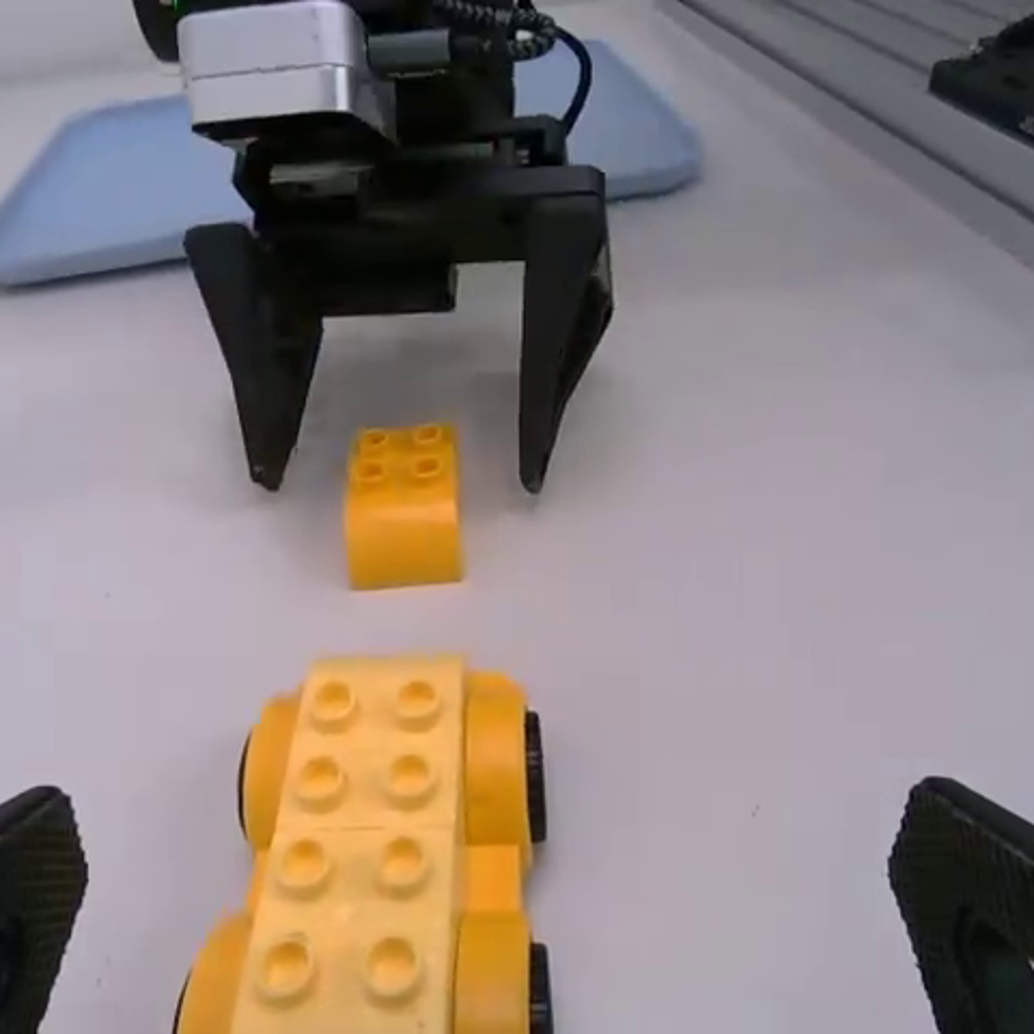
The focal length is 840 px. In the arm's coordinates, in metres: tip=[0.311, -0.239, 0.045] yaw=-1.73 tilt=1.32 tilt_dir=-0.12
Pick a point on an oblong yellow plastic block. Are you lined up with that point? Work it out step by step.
Oblong yellow plastic block: pixel (403, 539)
Going straight down, the gripper lands at: (541, 1003)
Error right in the picture ≈ -0.033 m
Error up in the picture ≈ 0.124 m
Picture right, in the arm's axes = (cos(yaw), sin(yaw)) = (cos(-1.73), sin(-1.73)) = (-0.159, -0.987)
Picture up, in the arm's axes = (-sin(yaw), cos(yaw)) = (0.987, -0.159)
Move = error right × picture right + error up × picture up = -0.033 × (-0.159, -0.987) + 0.124 × (0.987, -0.159) = (0.128, 0.013) m
Goal = tip + move = (0.311, -0.239) + (0.128, 0.013) = (0.439, -0.226) m
Length of the move = √(0.128² + 0.013²) = 0.129 m
Lined up (within 0.02 m)? 0.129 ≥ 0.02, so no
